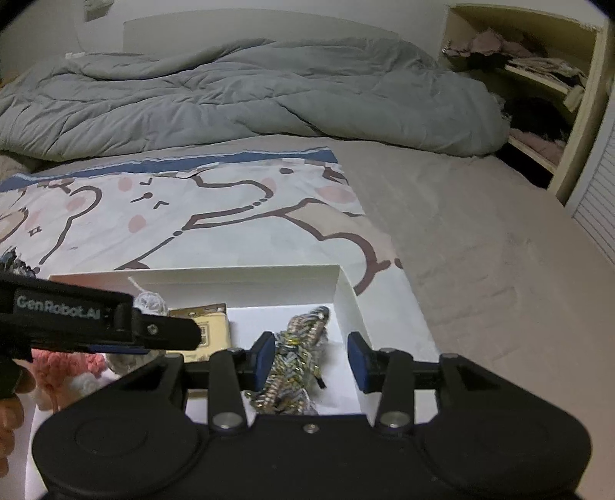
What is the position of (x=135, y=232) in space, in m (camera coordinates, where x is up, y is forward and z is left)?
(0.049, 0.345, 0.250)

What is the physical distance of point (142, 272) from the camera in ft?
0.767

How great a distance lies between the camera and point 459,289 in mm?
350

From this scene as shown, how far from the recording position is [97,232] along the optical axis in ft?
1.090

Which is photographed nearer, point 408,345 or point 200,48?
point 408,345

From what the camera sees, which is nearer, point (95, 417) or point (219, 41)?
point (95, 417)

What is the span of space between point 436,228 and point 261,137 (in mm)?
465

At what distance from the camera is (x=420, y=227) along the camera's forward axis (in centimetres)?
44.3

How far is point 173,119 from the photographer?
578 mm

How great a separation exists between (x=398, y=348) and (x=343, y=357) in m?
0.051

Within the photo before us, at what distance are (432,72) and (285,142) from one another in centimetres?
68.2

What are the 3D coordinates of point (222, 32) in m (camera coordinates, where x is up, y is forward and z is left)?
(0.911, 0.790, 0.354)

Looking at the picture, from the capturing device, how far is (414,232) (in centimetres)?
42.9

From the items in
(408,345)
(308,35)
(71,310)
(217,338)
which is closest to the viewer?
(71,310)

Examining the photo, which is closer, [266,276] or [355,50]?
[266,276]

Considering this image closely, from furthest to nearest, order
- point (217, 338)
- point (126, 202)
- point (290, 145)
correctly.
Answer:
point (290, 145)
point (126, 202)
point (217, 338)

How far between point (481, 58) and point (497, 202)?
2.363ft

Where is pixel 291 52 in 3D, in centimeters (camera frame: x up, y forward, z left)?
(71.9, 76.2, 7.5)

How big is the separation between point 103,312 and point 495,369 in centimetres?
34.9

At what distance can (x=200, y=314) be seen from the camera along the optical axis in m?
0.232

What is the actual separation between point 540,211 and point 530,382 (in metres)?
0.529

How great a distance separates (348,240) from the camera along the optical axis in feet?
1.115

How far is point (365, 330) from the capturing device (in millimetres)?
208
